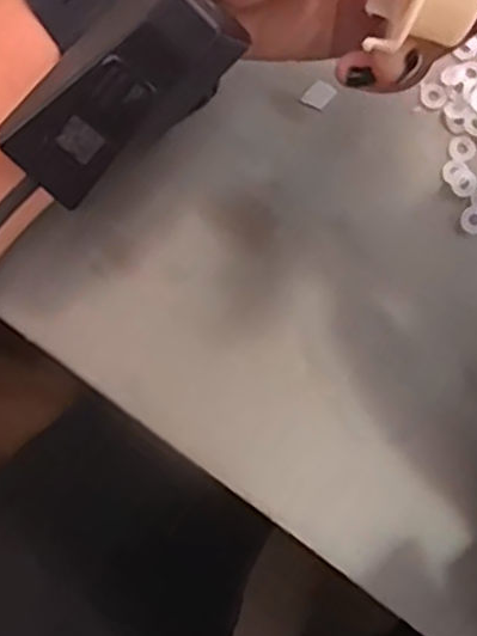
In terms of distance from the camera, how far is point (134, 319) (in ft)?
0.92

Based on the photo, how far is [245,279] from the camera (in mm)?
280

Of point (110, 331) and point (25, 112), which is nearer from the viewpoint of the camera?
point (25, 112)

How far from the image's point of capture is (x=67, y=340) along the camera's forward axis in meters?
0.28

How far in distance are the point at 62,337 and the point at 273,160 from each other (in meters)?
0.09

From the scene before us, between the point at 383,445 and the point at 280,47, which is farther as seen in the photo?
the point at 383,445

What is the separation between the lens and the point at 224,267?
28.1 centimetres

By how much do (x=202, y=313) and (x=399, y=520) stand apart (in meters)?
0.09

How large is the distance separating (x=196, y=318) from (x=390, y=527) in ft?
0.30

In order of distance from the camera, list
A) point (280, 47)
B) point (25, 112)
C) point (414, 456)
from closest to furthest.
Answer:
1. point (25, 112)
2. point (280, 47)
3. point (414, 456)

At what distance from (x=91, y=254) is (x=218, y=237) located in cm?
4.4

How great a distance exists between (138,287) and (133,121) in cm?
8.1

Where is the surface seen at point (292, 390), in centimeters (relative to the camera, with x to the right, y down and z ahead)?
(1.8, 2.3, 27.5)

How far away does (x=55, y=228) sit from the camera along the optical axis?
28.5cm

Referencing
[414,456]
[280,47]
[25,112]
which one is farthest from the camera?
[414,456]

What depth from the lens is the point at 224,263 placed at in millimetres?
281

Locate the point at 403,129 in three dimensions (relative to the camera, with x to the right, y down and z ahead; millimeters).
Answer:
(59, -67, 282)

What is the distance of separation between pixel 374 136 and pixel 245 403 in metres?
0.10

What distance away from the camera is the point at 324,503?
0.27 meters

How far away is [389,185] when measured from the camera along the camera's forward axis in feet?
0.92

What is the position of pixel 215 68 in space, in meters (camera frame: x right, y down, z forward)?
(-0.006, -0.068, 0.217)

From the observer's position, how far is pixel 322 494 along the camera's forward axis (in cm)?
27.1
